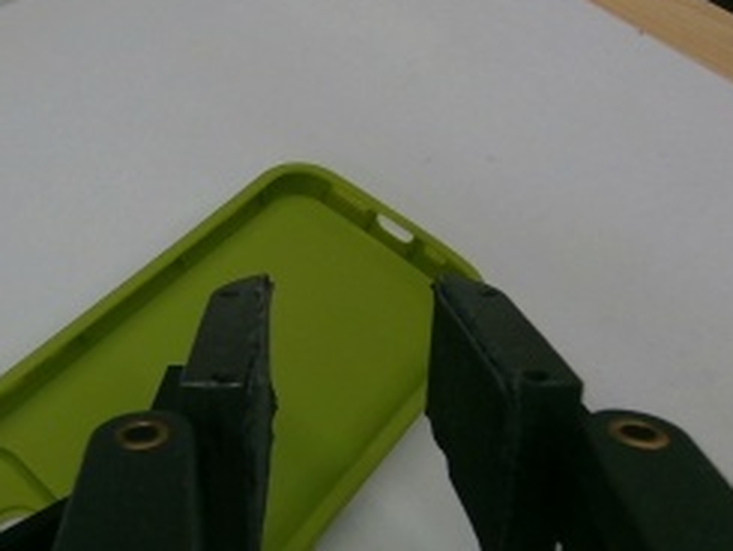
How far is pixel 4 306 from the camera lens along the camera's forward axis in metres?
0.16

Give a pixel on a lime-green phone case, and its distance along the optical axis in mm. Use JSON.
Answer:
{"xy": [115, 366], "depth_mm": 155}

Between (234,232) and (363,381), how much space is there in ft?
0.19

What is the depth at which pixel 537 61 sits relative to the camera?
0.26 meters

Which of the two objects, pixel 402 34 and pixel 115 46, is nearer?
pixel 115 46

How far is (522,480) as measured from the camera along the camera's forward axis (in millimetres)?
74

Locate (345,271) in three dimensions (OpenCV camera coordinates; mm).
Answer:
(-6, -1, 184)

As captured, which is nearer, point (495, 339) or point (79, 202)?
point (495, 339)

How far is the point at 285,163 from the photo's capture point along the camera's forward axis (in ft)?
0.68

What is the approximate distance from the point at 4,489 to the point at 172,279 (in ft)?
0.21

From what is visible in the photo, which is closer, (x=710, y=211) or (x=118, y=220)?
(x=118, y=220)

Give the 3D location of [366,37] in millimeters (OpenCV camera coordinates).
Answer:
(-1, -92, 254)

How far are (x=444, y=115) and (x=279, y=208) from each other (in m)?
0.08

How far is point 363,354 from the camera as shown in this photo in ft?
0.56

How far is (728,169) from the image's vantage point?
0.25m

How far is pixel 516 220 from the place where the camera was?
212mm

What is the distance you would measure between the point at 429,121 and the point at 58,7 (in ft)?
0.47

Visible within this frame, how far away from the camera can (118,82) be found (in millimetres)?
216
